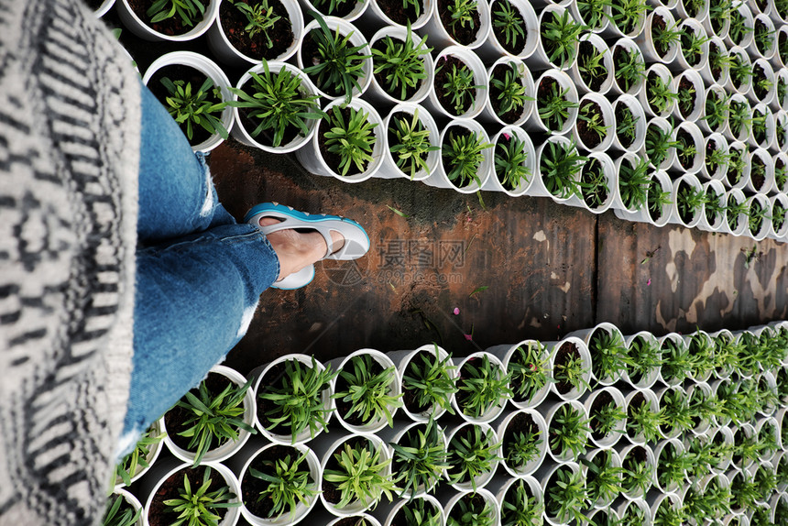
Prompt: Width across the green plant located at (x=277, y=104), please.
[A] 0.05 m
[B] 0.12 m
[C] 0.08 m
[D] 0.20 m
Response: B

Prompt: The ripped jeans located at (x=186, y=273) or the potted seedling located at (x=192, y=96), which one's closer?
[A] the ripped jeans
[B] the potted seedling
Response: A

